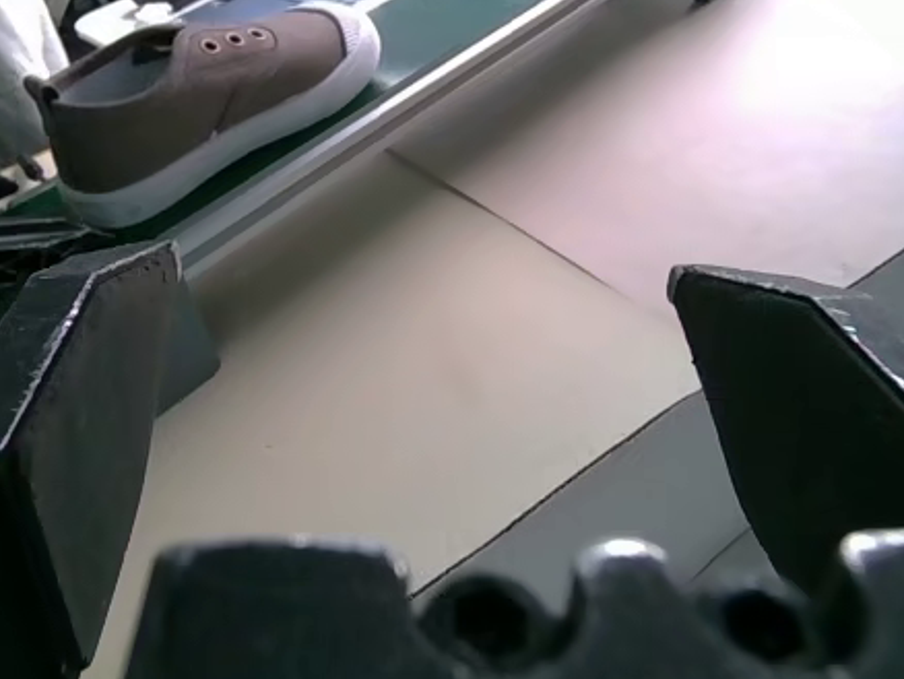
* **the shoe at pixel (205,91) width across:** 0.063 m
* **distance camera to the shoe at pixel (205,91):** 0.334 m
